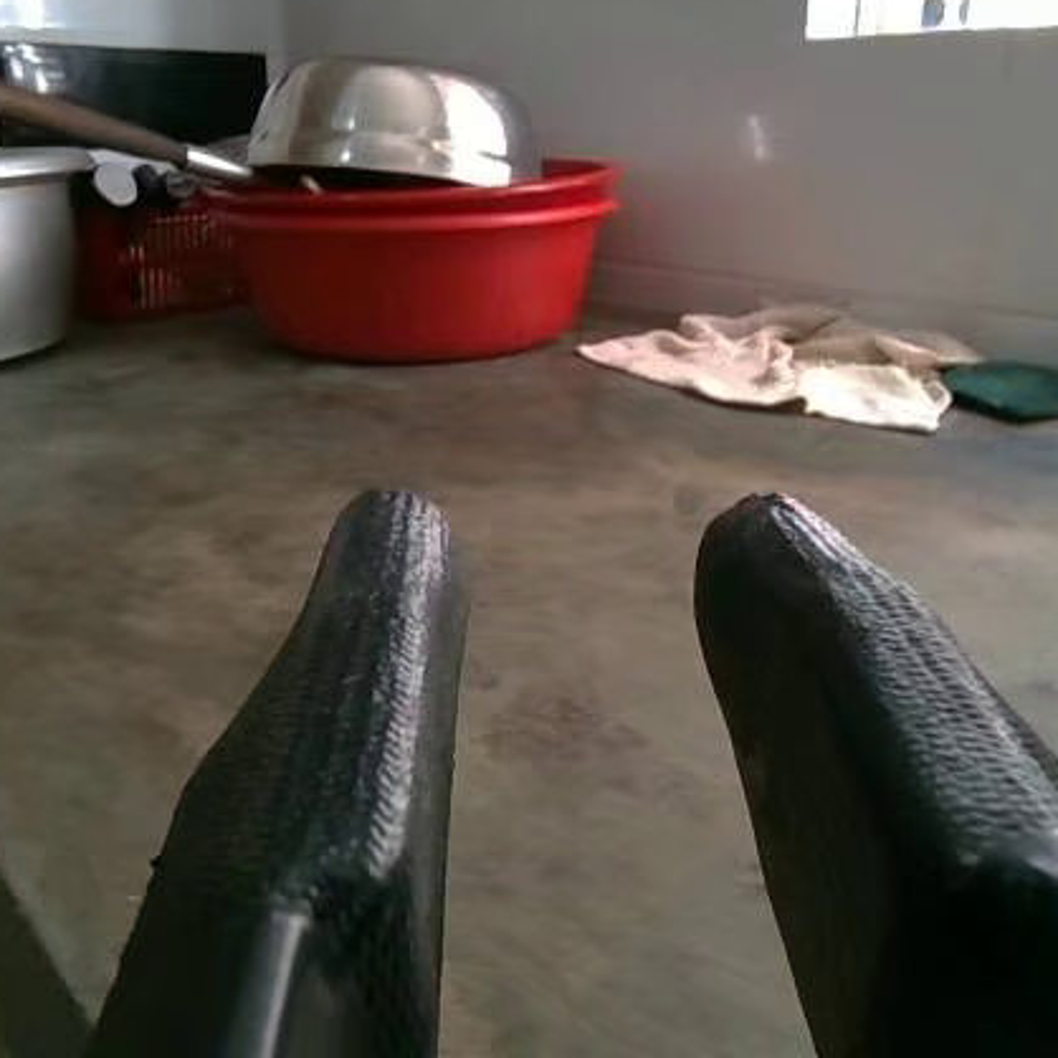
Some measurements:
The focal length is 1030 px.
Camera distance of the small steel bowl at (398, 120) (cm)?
The depth is 61.7 cm.

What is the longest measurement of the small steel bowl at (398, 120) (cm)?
About 17.2 cm.

